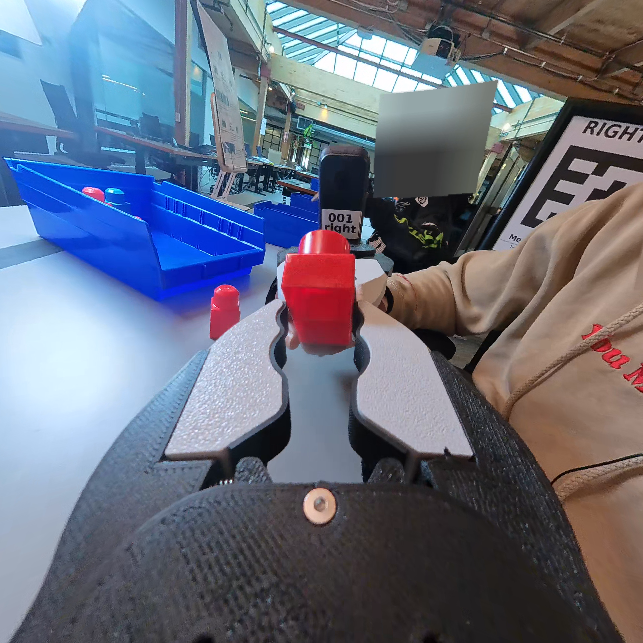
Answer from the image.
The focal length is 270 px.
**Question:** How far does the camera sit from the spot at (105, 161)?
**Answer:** Maybe 3.14 metres.

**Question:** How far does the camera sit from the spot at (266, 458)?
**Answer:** Maybe 0.07 metres.

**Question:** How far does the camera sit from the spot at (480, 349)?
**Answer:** Maybe 0.68 metres.

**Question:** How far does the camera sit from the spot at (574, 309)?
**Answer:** Maybe 0.27 metres.

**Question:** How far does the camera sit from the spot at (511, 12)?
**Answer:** Maybe 3.49 metres.

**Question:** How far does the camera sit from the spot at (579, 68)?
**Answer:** Maybe 3.78 metres.

